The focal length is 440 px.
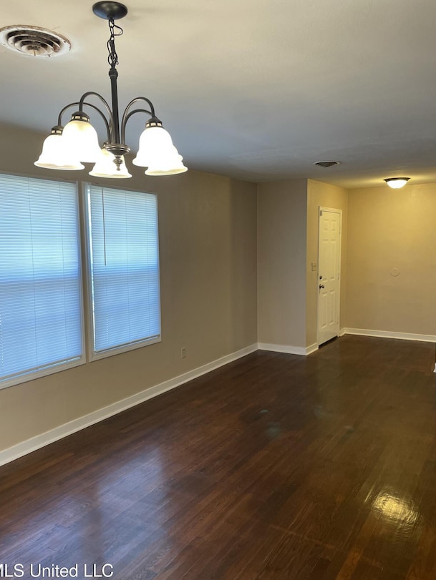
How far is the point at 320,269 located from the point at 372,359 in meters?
1.42

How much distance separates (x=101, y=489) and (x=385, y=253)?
558 centimetres

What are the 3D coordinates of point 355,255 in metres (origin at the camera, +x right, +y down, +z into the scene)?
(2.23, -0.56, 7.07)

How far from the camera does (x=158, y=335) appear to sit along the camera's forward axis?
4.47 m

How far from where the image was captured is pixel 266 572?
200 centimetres

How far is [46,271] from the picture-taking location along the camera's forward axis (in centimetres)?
331

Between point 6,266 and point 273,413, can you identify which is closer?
point 6,266

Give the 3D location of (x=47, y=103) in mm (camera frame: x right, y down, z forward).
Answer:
(-1003, -1099, 2569)

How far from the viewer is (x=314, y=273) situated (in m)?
6.03

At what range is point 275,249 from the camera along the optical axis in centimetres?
603

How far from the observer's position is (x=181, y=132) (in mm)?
3236

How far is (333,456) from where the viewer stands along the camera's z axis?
3.08 metres

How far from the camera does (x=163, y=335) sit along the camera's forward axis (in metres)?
4.54

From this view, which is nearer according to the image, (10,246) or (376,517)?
(376,517)

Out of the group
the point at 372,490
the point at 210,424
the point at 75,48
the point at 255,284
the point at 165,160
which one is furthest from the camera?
the point at 255,284

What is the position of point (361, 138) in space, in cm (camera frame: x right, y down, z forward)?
(115, -121, 349)

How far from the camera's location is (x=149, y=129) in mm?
1571

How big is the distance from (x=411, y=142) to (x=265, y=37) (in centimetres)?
237

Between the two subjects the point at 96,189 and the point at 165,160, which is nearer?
the point at 165,160

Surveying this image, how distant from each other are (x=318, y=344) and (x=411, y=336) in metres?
1.57

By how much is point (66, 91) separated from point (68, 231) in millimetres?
1286

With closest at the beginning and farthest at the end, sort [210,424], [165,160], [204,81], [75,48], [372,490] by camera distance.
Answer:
[165,160] → [75,48] → [204,81] → [372,490] → [210,424]

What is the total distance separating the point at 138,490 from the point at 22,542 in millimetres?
697
